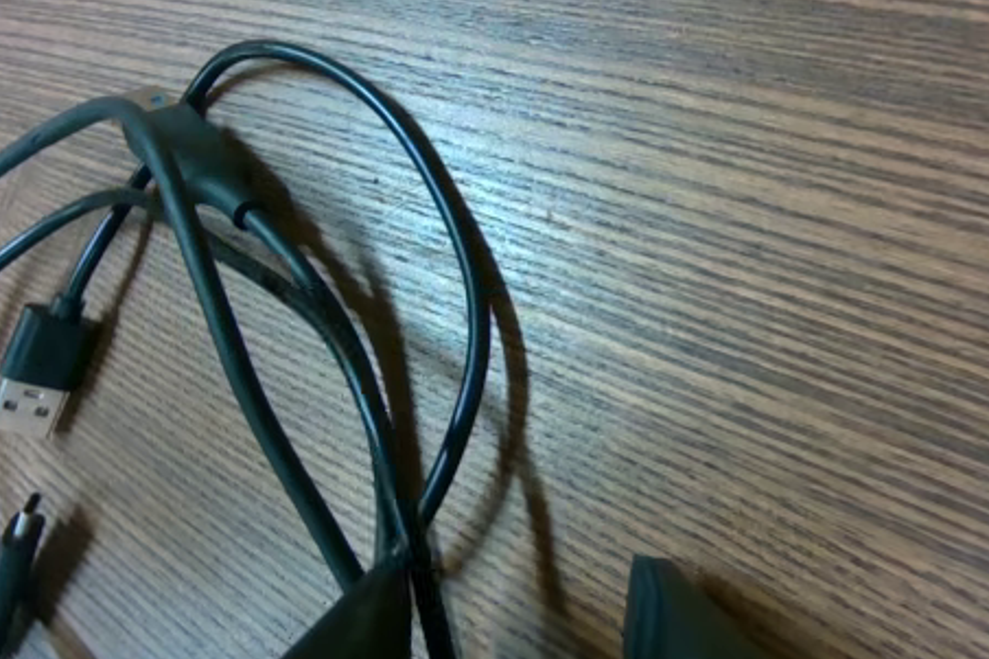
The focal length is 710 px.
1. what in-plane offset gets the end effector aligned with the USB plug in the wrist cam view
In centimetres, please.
left: 10.3; up: 0.4
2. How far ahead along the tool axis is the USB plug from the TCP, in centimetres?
6.2
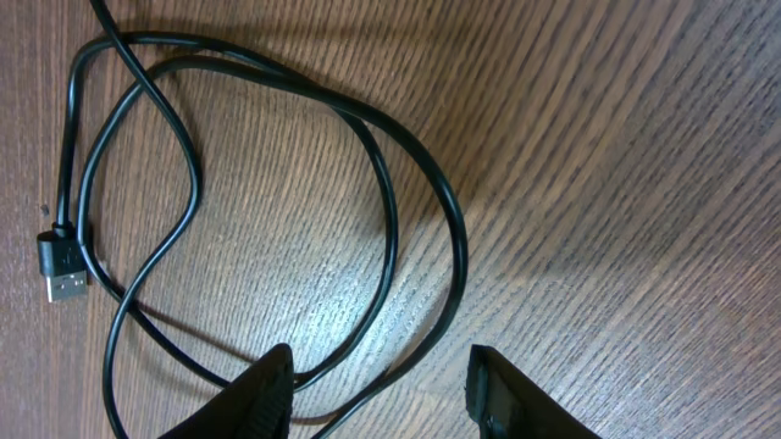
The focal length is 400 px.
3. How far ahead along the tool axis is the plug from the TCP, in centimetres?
5.6
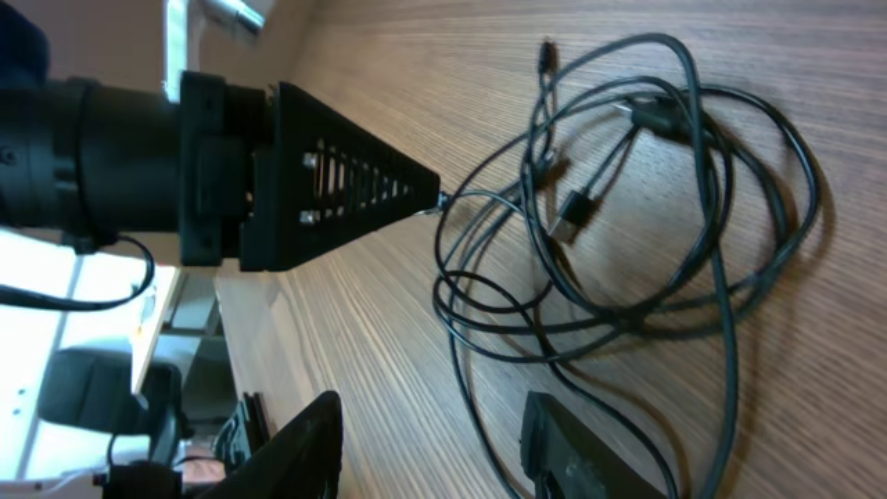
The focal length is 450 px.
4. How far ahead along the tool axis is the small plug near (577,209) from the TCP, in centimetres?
16.3
